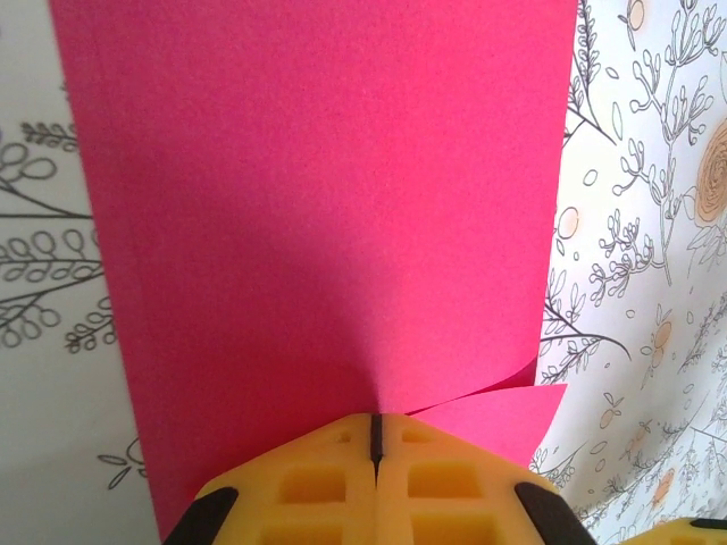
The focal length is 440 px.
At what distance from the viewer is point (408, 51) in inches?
2.97

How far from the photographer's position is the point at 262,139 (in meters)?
0.066

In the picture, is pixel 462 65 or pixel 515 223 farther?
pixel 515 223

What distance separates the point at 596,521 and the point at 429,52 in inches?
7.91

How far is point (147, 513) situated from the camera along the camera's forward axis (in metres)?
0.071

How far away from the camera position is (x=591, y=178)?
119 mm

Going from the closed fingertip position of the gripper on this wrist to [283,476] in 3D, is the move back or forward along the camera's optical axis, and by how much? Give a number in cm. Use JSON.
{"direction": "back", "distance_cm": 2.4}

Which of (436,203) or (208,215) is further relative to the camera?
(436,203)

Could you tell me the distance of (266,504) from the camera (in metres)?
0.060

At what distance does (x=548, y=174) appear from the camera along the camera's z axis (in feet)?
0.350

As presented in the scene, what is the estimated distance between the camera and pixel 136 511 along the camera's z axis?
2.76 inches

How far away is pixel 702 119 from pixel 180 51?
0.544 ft

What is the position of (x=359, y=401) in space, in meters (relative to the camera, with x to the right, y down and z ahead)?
(-0.002, 0.026, 0.090)

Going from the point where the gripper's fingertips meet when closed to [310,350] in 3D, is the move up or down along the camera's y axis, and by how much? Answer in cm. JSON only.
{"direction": "up", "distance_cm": 2.0}

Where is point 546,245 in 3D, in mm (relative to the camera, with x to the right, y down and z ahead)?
(46, -7, 114)

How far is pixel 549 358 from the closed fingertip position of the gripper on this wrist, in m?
0.064

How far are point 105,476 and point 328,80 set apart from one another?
0.228ft

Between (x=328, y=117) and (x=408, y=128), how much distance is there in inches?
0.64

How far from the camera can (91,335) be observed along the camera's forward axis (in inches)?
2.37

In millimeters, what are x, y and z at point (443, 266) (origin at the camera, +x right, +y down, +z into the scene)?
(16, -1, 93)

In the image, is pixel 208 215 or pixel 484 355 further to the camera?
pixel 484 355

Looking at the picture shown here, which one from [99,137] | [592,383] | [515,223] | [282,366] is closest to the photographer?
[99,137]

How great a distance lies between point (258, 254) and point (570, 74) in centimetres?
8.4

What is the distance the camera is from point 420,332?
95 millimetres

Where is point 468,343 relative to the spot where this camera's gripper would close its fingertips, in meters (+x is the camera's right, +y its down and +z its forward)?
(0.022, -0.018, 0.011)

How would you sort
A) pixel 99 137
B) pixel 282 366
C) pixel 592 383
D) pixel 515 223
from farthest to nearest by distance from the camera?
pixel 592 383 > pixel 515 223 > pixel 282 366 > pixel 99 137

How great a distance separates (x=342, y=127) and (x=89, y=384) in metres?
0.054
